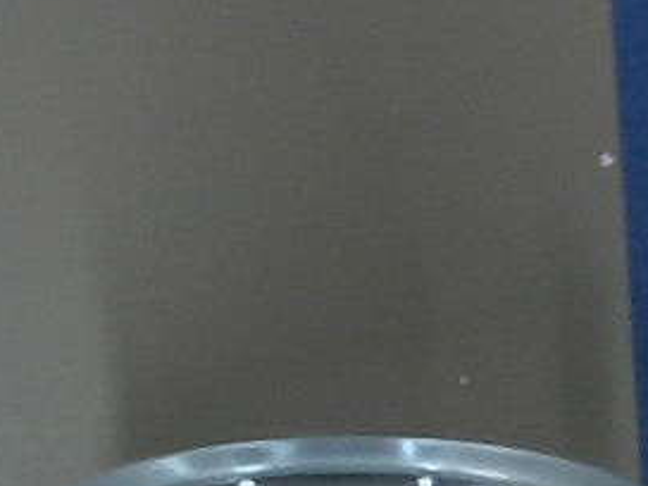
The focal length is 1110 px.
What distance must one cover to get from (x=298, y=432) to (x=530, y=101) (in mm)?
61

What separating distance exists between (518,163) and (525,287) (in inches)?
0.74

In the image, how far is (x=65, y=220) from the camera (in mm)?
166

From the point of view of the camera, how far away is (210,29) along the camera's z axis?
16.7 cm

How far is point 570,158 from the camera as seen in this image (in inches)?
6.78

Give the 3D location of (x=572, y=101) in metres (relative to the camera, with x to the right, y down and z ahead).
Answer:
(0.037, -0.021, 0.172)

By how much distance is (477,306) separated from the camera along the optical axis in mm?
172

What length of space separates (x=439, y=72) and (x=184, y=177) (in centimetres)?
4.1

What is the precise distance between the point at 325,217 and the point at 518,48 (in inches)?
1.49

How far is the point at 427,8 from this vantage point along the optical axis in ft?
0.556

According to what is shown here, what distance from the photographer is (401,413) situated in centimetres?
17.2

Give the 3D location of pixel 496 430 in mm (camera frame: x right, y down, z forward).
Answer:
(27, 29, 173)

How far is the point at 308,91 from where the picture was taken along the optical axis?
0.168m

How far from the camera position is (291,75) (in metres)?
0.168

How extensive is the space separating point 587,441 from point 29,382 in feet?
0.285

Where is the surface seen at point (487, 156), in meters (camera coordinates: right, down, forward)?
(0.024, -0.013, 0.171)

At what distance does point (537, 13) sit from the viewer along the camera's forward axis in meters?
0.171

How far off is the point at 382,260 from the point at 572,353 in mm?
33
